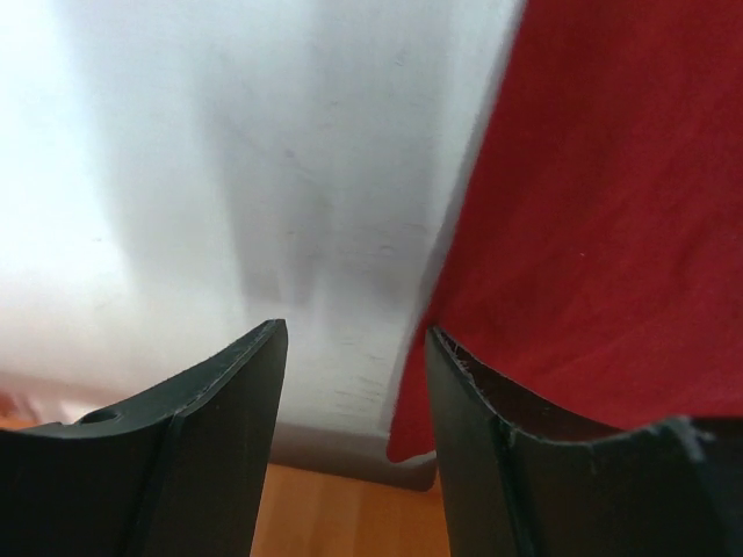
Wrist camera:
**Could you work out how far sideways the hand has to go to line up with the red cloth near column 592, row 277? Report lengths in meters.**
0.075 right

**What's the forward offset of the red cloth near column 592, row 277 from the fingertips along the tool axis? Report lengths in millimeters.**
11

